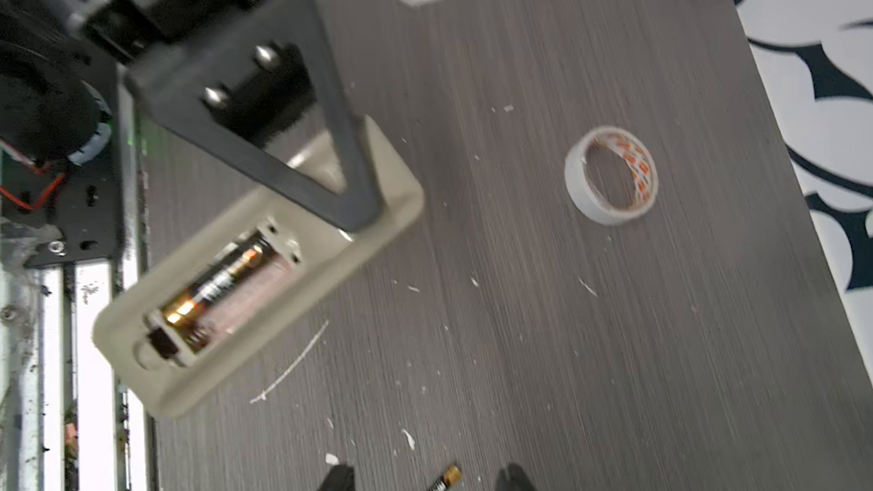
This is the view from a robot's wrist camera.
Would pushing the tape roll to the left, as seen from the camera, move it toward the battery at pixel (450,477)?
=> yes
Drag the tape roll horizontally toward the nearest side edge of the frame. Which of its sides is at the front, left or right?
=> right
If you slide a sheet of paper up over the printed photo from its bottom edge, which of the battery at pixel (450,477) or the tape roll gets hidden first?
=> the battery
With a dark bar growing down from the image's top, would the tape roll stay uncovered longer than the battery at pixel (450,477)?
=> no
